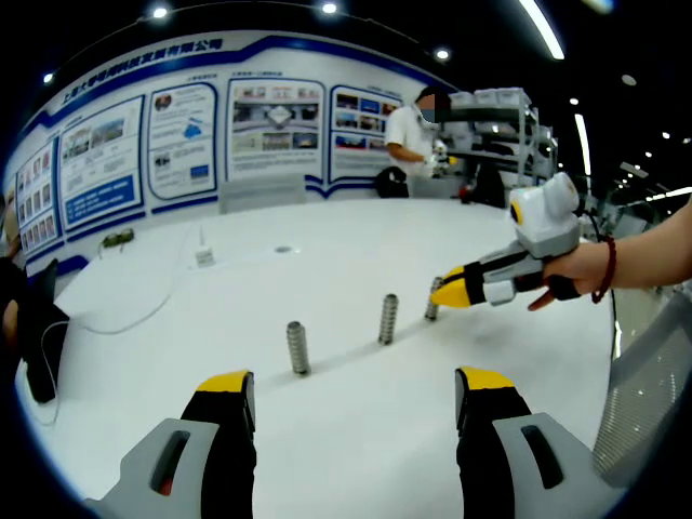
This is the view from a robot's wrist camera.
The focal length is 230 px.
**I want to know how far the point at [323, 110] is from the camera.
a) 1933 millimetres
b) 1267 millimetres
c) 2951 millimetres**
a

**Along the viewing direction, how far away is the point at [200, 135]?
a) 745 millimetres
b) 2857 millimetres
c) 381 millimetres
d) 1459 millimetres**
d

**Work out how far the point at [315, 427] is from the camera's viewpoint.
a) 143 millimetres
b) 290 millimetres**
a

